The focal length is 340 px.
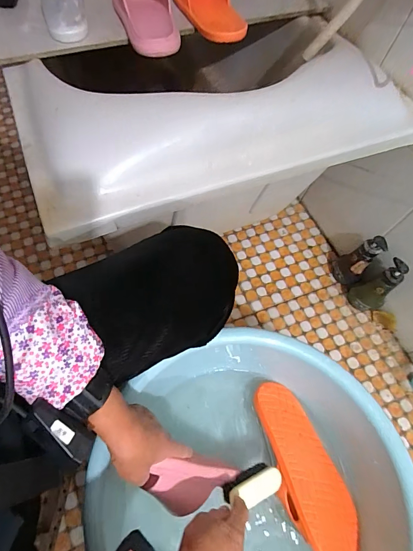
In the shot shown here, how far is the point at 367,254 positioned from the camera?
0.830m

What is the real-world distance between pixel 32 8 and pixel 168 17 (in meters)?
0.280

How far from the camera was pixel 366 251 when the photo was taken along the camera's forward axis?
0.829m

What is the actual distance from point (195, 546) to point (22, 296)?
0.999 feet

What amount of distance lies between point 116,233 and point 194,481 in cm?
44.0

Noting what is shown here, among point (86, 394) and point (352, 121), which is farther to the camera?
point (352, 121)

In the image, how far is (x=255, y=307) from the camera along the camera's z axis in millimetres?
913

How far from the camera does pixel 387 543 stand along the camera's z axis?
1.770ft

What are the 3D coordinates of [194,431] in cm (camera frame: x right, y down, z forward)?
(-2.6, 27.4, 59.9)

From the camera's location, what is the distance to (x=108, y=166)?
1.572 ft

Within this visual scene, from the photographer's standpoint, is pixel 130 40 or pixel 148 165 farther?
pixel 130 40

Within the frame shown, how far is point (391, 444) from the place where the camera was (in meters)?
0.510

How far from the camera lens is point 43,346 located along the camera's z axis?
30.4cm

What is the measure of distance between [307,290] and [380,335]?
20.2 cm

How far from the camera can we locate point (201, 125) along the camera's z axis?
494mm

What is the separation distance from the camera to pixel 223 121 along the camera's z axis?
1.639 feet

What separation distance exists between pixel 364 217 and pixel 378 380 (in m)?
0.398

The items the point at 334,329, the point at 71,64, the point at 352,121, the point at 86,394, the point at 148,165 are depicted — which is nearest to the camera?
the point at 86,394

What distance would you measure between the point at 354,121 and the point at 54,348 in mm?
563

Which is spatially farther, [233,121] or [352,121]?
[352,121]

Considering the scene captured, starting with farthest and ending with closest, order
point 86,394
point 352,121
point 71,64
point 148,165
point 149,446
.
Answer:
point 71,64 → point 352,121 → point 148,165 → point 149,446 → point 86,394

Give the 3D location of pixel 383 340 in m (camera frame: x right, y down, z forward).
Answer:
(0.432, 0.159, 0.899)

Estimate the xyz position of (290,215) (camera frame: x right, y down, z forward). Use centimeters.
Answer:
(24.6, -18.5, 106.2)
